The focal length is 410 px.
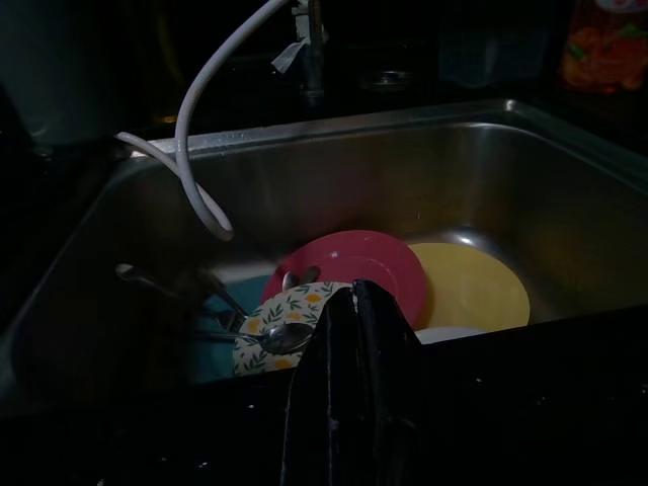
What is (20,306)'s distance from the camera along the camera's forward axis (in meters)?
0.282

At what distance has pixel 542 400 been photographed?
0.133m

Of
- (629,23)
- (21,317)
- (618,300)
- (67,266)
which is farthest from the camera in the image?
(629,23)

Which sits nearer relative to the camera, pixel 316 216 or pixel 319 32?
pixel 319 32

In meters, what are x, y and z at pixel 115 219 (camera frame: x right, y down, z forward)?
(-0.223, -0.017, 0.438)

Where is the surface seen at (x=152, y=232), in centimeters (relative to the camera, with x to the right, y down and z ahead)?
(-20.8, -0.3, 49.5)

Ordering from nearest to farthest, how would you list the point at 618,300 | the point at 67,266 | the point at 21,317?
the point at 21,317 → the point at 67,266 → the point at 618,300

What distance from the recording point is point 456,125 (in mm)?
538

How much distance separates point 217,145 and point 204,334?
0.236 metres

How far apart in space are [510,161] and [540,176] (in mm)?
46

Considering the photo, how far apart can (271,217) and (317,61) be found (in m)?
0.210

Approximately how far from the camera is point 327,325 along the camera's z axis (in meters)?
0.086

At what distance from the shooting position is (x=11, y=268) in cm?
29.4

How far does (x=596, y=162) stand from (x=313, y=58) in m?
0.332

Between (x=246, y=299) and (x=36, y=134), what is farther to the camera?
(x=246, y=299)

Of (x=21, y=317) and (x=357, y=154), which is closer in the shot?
(x=21, y=317)

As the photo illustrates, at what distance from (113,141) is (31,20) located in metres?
0.137

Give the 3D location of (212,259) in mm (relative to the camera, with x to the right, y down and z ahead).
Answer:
(-157, 35, 574)

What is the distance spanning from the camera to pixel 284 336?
46.0 cm

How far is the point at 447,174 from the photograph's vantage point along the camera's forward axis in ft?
1.867

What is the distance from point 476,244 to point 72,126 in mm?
532

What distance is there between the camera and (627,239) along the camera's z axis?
0.386 metres

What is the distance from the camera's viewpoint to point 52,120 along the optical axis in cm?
44.9
